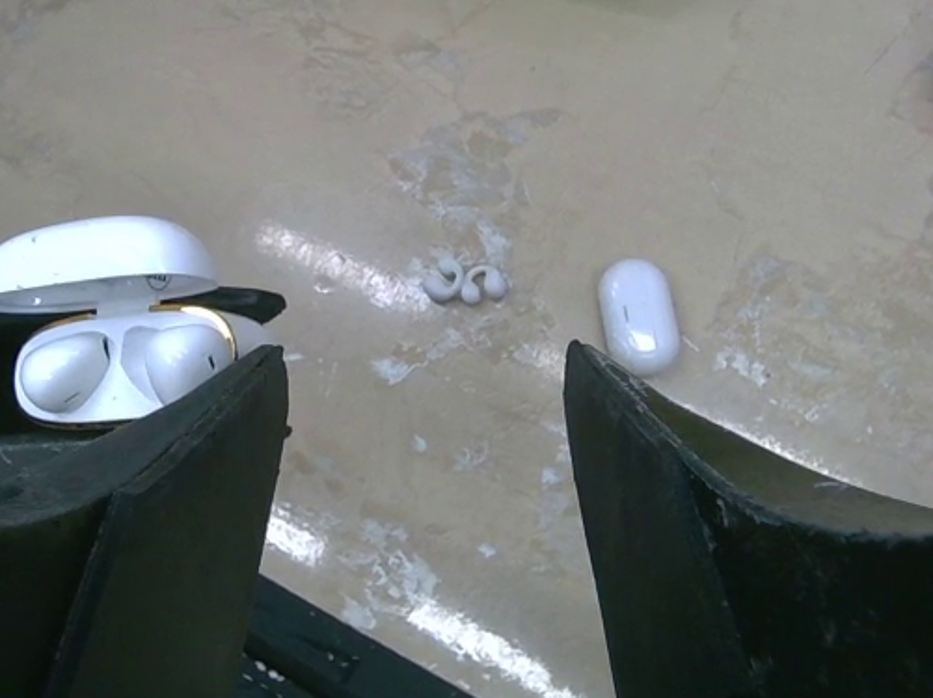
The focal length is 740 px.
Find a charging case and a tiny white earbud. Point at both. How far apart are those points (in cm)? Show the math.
Charging case: pixel (120, 274), depth ≈ 13.5 cm
Tiny white earbud: pixel (62, 373), depth ≈ 14.2 cm
Offset in the image plane ≈ 2.4 cm
Depth offset = 14.2 − 13.5 = 0.7 cm
Total distance = √(offset in the image plane² + depth offset²) = √(2.4² + 0.7²) = 2.5 cm
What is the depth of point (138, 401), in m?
0.144
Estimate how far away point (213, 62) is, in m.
0.533
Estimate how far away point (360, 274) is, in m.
0.468
